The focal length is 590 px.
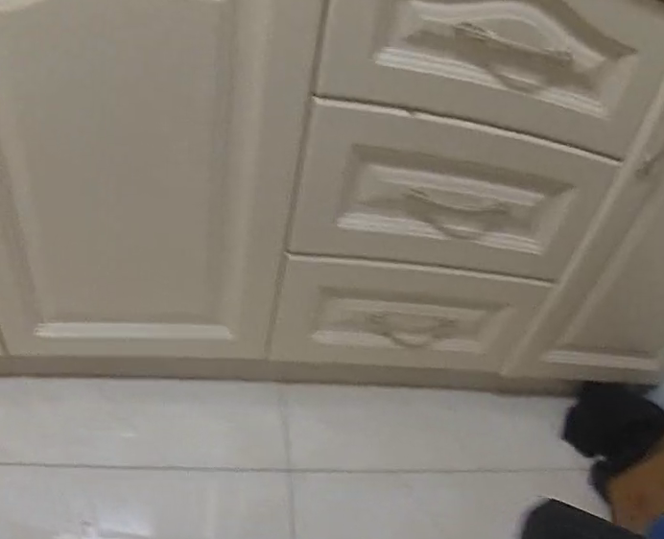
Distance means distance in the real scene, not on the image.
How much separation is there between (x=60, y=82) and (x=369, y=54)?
0.812ft

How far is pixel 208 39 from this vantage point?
1.486ft

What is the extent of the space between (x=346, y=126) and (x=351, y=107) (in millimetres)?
18

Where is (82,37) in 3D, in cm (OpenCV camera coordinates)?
(-18.0, -19.2, 43.1)

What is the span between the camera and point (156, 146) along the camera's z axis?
509 millimetres

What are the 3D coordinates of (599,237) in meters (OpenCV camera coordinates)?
(0.299, -0.052, 0.646)

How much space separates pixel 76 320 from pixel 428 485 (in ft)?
1.452

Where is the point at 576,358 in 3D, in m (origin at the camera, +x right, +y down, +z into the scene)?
(0.336, 0.101, 0.790)

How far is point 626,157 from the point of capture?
1.883ft

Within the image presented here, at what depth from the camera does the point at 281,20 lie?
0.451 meters

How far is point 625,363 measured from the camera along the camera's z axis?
0.804m

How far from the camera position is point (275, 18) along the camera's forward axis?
17.69 inches

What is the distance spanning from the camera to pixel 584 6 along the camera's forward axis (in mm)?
472

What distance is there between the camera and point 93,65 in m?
0.452

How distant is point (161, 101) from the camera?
485 millimetres
